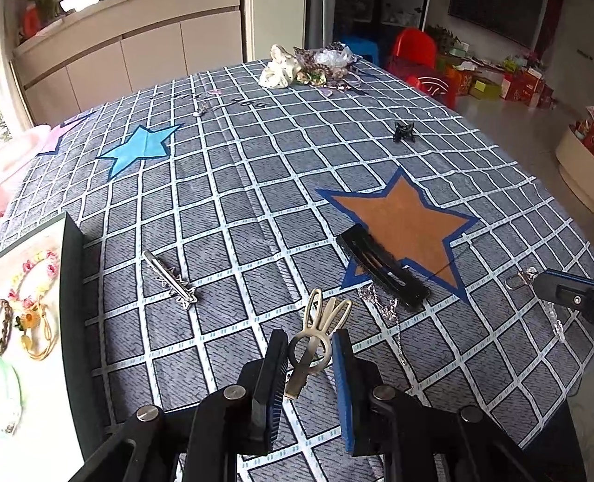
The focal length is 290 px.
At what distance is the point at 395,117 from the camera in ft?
1.241

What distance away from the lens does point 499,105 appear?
208.2 centimetres

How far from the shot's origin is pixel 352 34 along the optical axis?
144.2 cm

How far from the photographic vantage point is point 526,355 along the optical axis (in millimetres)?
159

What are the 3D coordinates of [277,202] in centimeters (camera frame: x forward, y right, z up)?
(25.5, -1.7, 3.5)

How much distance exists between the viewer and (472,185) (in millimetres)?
282

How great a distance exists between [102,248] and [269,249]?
158 mm

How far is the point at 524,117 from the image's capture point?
6.624 feet

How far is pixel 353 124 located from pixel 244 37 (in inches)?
49.18

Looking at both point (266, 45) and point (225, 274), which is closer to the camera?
point (225, 274)

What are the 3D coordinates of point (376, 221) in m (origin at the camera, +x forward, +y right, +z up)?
(0.241, 0.068, 0.017)

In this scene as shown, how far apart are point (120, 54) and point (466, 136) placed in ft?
4.610

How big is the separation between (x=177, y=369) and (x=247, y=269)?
0.089 metres

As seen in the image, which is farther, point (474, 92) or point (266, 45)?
point (474, 92)

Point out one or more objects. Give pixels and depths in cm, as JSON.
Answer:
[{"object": "long black hair clip", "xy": [382, 266], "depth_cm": 20.5}, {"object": "pale metal rabbit-shaped hair clip", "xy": [317, 334], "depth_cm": 12.5}, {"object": "table", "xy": [260, 170], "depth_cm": 28.3}]

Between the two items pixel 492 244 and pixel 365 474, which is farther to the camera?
pixel 492 244

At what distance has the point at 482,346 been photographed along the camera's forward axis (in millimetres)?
167

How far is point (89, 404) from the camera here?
0.415 ft
